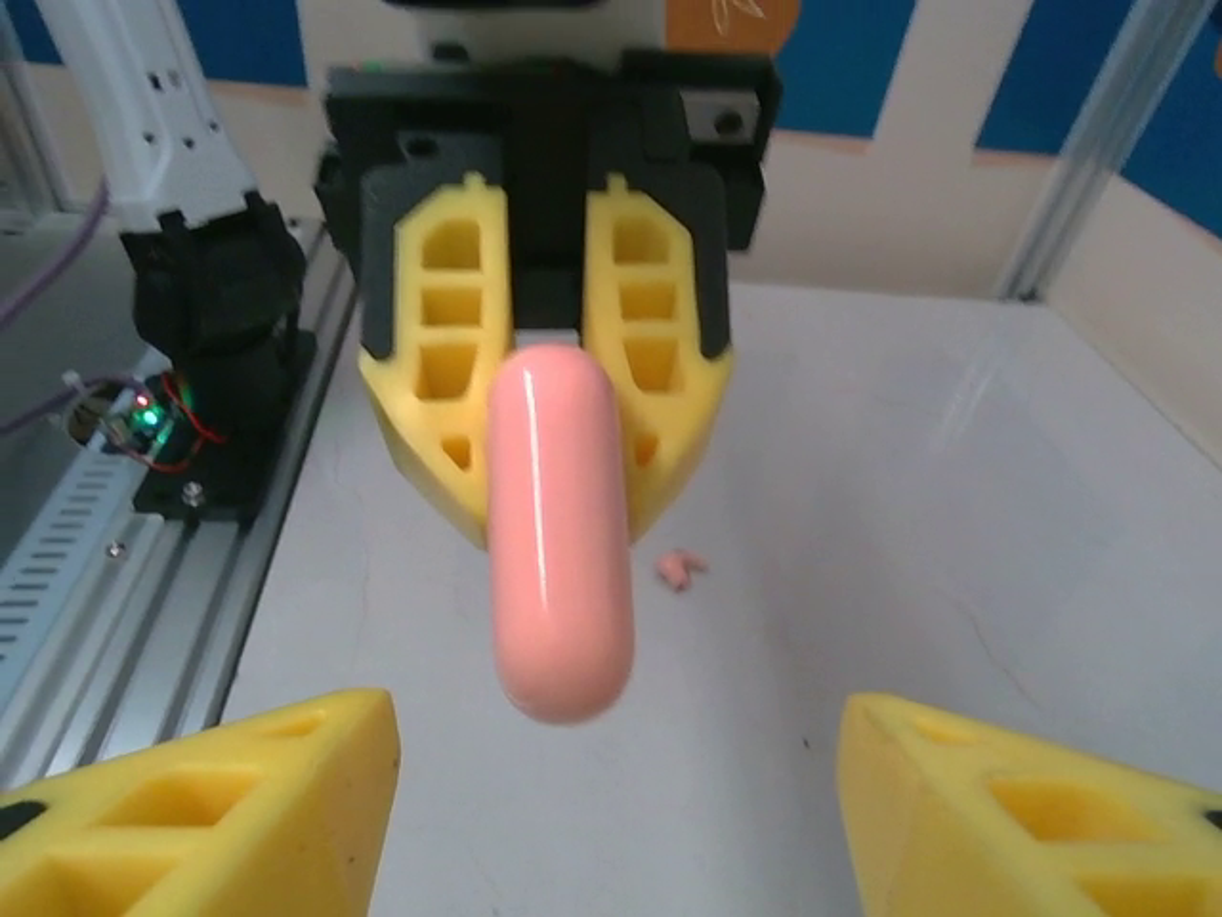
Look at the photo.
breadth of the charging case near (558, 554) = 2.0 cm
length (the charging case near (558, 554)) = 5.5 cm
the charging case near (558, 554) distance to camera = 10.1 cm
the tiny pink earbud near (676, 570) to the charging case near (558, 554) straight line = 34.5 cm
